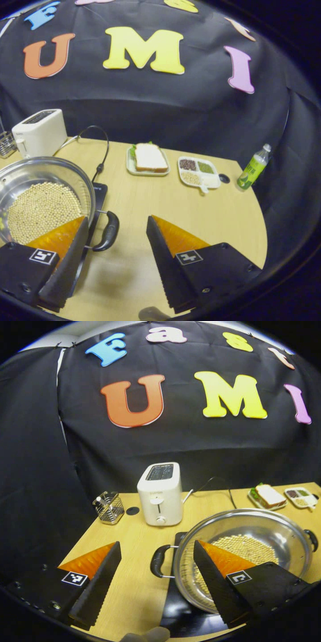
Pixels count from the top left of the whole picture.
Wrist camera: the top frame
The camera's distance to the divided snack tray at pixel <198, 171> comes out to 20.5 inches.
The 3D distance between the black induction cooktop at pixel <98, 194> and the white toaster at pixel <40, 132> comes to 12.2 inches.
The spot at <40, 250> lies at a distance from the sandwich plate at pixel <148, 158> of about 17.5 inches.
Between the spot at <166, 227> and the black induction cooktop at pixel <98, 194>, the lens is nearest to the spot at <166, 227>.
In the depth comparison of the white toaster at pixel <40, 132> and the steel pot at pixel <9, 188>, the closer one is the steel pot.
